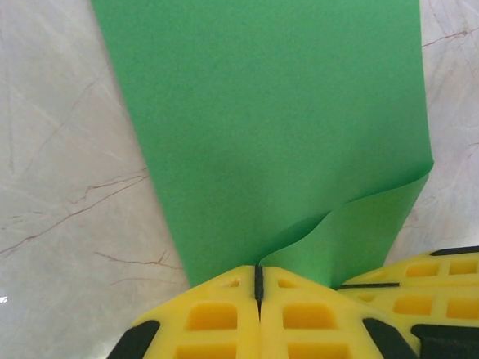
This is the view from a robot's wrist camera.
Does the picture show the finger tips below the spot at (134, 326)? No.
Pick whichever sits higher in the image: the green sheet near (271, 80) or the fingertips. The green sheet near (271, 80) is higher in the image.
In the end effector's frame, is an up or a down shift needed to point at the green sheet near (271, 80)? For pointing at the green sheet near (271, 80), the required vertical shift in the gripper frame is up.
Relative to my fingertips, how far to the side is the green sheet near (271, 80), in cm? With respect to the gripper tips, the lateral displacement of the green sheet near (271, 80) is 0.3 cm to the right.
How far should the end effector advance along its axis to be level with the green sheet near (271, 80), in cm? The gripper's remaining advance to be level with the green sheet near (271, 80) is 2.3 cm.
